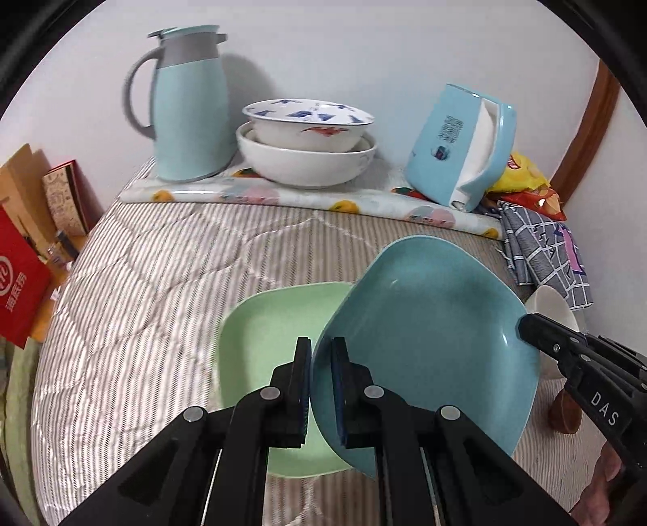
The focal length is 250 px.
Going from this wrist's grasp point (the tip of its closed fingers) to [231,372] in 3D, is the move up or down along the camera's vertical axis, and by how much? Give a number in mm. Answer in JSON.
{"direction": "down", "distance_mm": 34}

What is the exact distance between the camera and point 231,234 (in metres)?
0.274

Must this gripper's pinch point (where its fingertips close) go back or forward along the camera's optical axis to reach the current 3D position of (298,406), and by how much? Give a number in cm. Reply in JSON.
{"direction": "back", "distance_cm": 5.7}

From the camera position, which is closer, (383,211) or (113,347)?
(113,347)

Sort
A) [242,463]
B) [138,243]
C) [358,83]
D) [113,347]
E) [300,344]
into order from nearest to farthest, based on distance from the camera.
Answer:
1. [242,463]
2. [300,344]
3. [113,347]
4. [138,243]
5. [358,83]

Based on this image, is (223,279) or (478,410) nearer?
(478,410)

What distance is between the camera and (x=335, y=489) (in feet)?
0.467

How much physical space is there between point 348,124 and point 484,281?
0.717 ft

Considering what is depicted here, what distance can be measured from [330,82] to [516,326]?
1.428 feet

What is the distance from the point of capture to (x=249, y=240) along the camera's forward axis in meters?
0.271

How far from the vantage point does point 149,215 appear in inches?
10.77

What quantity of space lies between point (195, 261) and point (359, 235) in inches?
7.61

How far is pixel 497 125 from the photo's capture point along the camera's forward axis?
0.682 ft

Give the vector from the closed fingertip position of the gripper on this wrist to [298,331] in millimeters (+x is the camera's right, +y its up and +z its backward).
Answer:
(-18, -8, -79)

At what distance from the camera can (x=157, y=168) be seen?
0.303 metres

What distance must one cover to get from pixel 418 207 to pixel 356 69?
0.268 m

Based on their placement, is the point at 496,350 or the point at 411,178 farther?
the point at 411,178

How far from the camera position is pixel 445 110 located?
0.272 m

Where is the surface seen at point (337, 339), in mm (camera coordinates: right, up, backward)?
(8, -26, -109)

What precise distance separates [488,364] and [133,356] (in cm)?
29.2

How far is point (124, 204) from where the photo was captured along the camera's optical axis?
0.923ft

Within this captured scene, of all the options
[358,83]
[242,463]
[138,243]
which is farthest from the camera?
[358,83]

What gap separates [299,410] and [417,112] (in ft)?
1.639

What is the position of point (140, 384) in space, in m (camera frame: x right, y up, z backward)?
(-0.158, -0.091, -0.164)

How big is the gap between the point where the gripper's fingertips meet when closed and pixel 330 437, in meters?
0.049

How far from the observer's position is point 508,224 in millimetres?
305

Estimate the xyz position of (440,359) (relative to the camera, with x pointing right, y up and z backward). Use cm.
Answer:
(7.6, -4.9, -13.8)
